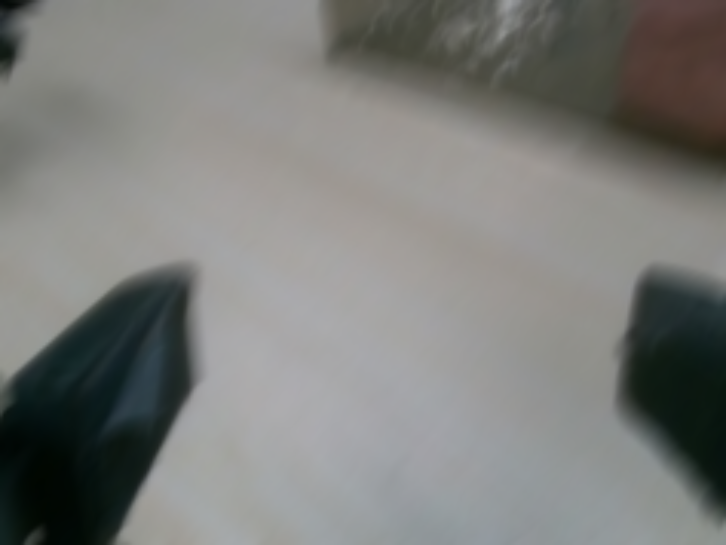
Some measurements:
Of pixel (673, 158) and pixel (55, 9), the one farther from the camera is pixel (55, 9).
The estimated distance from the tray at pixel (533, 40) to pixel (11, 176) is 28 centimeters.
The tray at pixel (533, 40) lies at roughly 26 centimeters from the camera.
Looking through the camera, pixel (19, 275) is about 25 centimeters away.
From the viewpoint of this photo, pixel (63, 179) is 30 centimeters away.
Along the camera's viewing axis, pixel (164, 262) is 24 centimeters out.
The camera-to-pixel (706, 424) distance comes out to 8 centimeters.
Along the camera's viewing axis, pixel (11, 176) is 30 centimeters out.
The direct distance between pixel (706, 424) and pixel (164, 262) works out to 21 centimeters.
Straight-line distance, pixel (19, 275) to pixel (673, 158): 30 centimeters.
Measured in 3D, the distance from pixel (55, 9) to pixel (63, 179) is 29 centimeters.
